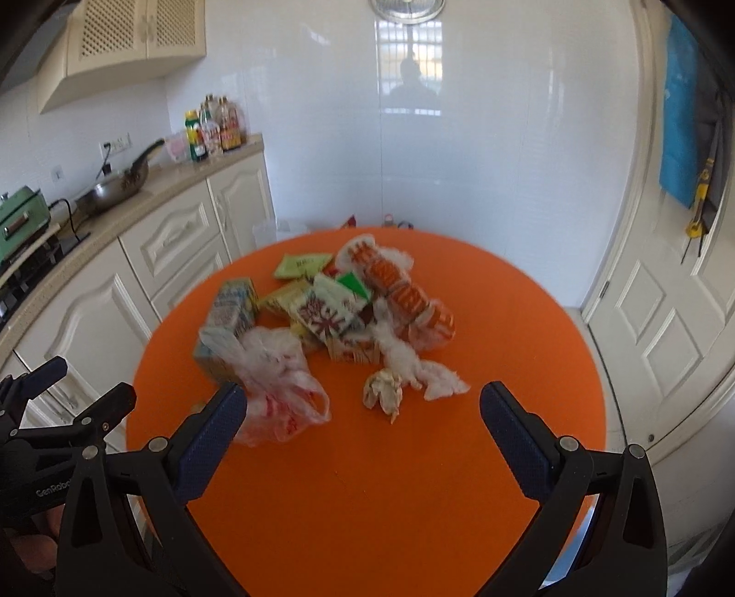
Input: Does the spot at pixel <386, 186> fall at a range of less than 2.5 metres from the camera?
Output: yes
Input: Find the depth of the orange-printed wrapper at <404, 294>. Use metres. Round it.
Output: about 0.28 metres
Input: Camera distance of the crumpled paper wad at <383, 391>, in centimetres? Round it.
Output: about 22 centimetres
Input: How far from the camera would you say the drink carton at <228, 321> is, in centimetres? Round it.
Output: about 25 centimetres
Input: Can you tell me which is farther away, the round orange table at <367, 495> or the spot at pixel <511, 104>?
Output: the spot at pixel <511, 104>
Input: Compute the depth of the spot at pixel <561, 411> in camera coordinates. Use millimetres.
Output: about 204 millimetres
